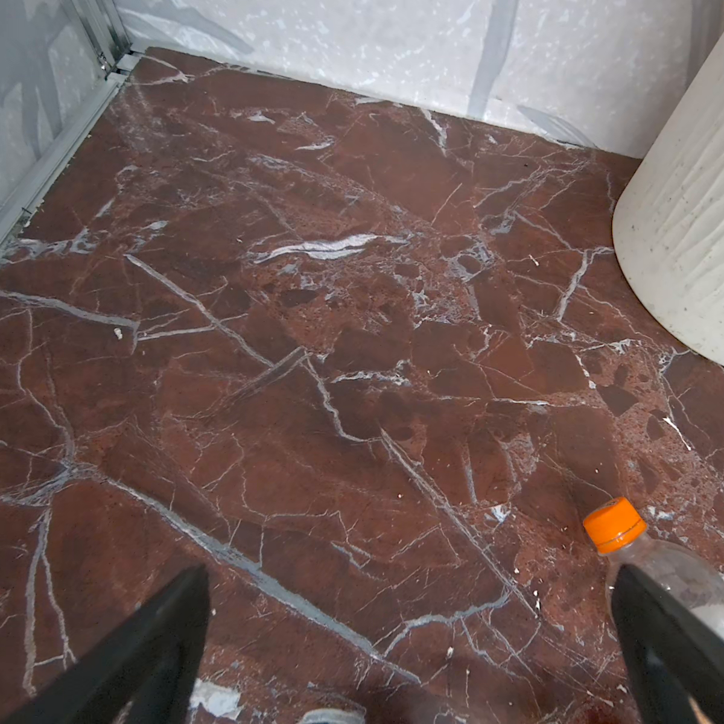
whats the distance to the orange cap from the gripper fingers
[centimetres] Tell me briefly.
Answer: About 18.4 cm.
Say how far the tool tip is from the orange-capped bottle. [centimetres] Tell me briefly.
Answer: The fingertips are 19.2 cm from the orange-capped bottle.
